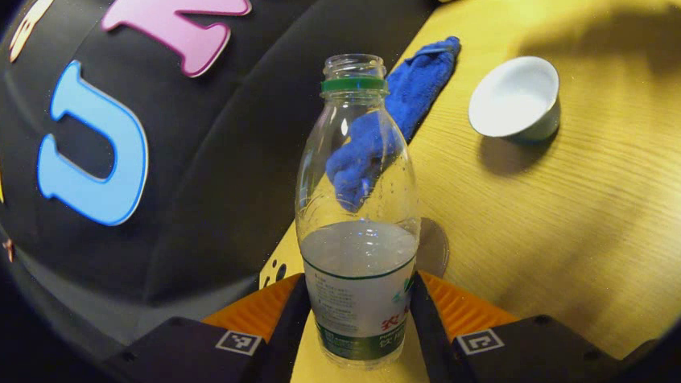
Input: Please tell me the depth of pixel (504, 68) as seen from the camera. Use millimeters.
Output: 174
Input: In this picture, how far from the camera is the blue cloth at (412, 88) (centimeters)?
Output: 34
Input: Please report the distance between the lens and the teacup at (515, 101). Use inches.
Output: 7
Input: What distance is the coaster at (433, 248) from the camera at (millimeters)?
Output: 225
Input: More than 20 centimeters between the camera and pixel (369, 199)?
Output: Nope.
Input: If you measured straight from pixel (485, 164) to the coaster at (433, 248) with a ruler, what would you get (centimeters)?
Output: 10
